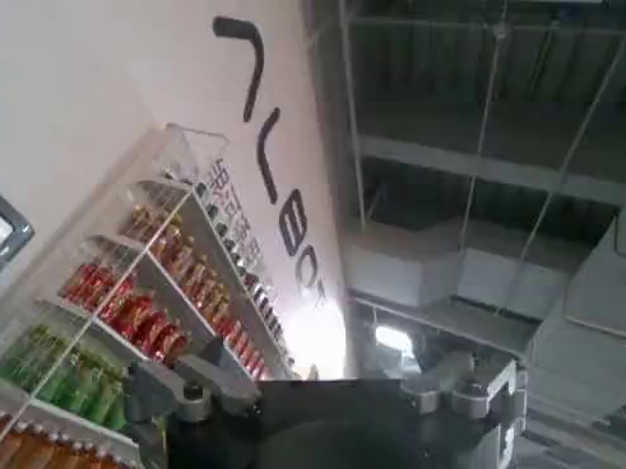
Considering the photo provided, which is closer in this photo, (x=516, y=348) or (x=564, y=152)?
(x=564, y=152)

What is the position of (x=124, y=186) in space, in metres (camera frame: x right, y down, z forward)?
(-0.815, -0.206, 1.795)

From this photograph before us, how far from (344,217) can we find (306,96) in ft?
6.72

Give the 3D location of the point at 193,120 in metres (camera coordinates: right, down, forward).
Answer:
(-0.628, -0.595, 2.198)

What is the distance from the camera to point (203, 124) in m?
2.28

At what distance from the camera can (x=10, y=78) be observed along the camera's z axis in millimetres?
1324

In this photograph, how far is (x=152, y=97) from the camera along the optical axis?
1.90 m

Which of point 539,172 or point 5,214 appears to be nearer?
point 5,214

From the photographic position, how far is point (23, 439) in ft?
4.73

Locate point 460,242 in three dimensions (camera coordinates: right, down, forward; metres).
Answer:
(1.668, 0.095, 4.825)

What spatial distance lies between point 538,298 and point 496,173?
1.94 metres

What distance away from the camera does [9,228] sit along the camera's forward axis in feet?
1.96

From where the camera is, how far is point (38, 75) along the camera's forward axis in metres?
1.40

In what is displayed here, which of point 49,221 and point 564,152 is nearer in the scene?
point 49,221

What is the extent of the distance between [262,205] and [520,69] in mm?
2438

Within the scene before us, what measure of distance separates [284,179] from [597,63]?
8.260ft

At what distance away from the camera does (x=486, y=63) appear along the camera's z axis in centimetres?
363.2

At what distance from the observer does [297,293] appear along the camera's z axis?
430.0 cm

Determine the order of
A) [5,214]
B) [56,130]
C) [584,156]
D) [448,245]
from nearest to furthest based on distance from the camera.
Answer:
1. [5,214]
2. [56,130]
3. [584,156]
4. [448,245]

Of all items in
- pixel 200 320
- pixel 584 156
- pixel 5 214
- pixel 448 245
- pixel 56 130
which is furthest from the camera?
pixel 448 245

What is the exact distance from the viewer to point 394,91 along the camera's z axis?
14.349 ft

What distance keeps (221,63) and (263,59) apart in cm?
44.6

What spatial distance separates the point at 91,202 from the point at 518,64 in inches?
134.89
